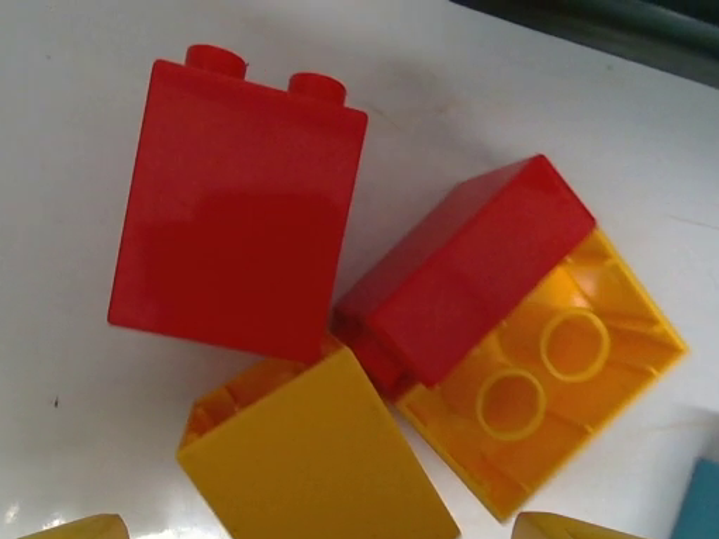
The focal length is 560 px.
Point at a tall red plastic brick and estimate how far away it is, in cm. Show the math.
Position in the image: (235, 211)
Endpoints: (210, 343), (261, 86)
Apparent size = √((261 - 210)² + (343 - 86)²) = 262 px
Actual size ≈ 3.8 cm
Distance from the camera = focal length · actual size / apparent size = 560 · 3.8 / 262 = 8.1 cm
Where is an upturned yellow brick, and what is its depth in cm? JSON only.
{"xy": [548, 372], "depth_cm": 10.2}
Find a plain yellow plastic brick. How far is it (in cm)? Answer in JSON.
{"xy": [317, 484], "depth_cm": 8.7}
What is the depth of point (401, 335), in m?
0.09
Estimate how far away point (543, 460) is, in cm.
10.2
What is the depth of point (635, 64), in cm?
11.7
